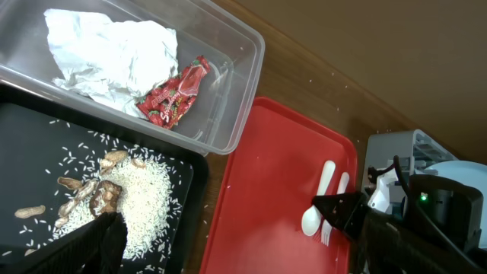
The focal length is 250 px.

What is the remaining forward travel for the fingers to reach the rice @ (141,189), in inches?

7.8 inches

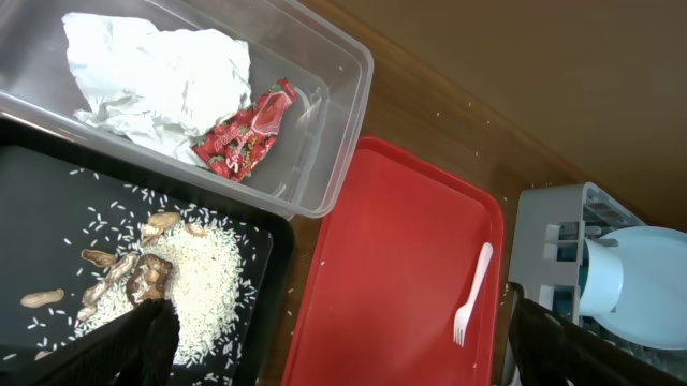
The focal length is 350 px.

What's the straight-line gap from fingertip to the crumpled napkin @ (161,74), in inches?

12.5 inches

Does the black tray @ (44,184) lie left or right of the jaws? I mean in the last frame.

Left

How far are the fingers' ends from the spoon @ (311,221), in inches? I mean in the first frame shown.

15.6 inches

